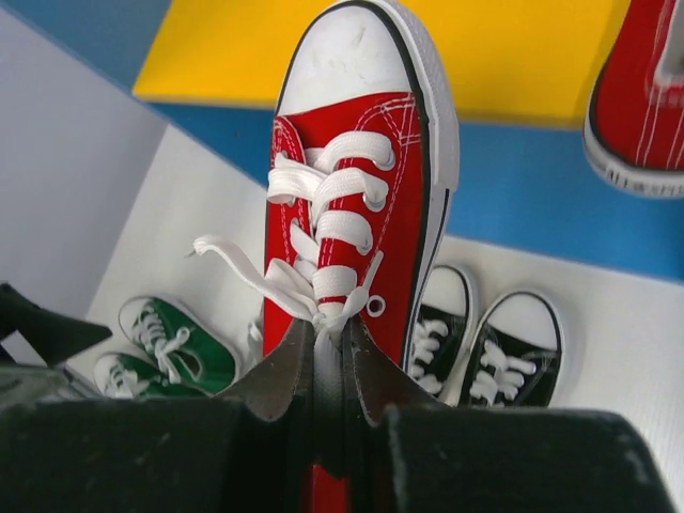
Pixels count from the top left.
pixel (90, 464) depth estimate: 0.03 m
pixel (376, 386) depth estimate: 0.08 m
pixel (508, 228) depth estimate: 0.47 m
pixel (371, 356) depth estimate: 0.10 m
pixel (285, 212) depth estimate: 0.16 m
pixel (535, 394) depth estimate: 0.39 m
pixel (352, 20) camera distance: 0.17 m
